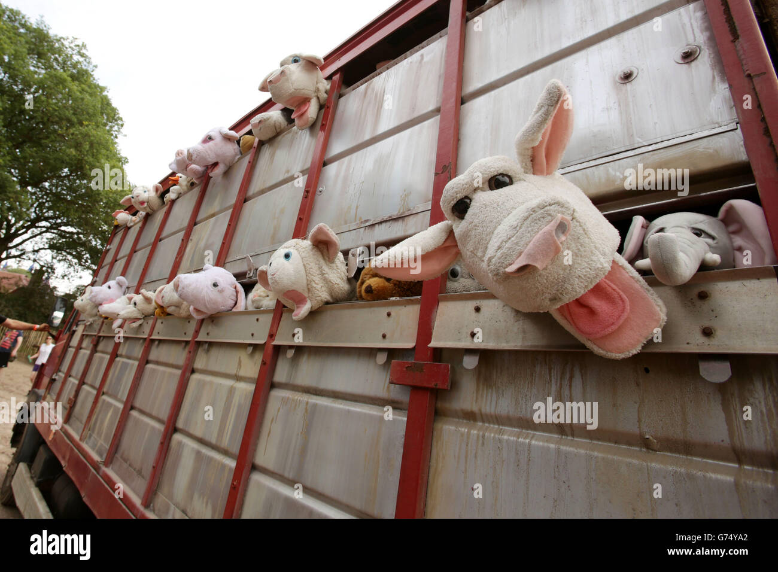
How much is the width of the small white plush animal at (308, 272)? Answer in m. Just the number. 0.3
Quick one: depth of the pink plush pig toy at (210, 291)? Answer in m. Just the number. 2.0
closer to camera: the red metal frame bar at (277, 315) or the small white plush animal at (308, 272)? small white plush animal
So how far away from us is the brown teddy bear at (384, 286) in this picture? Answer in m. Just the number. 1.4
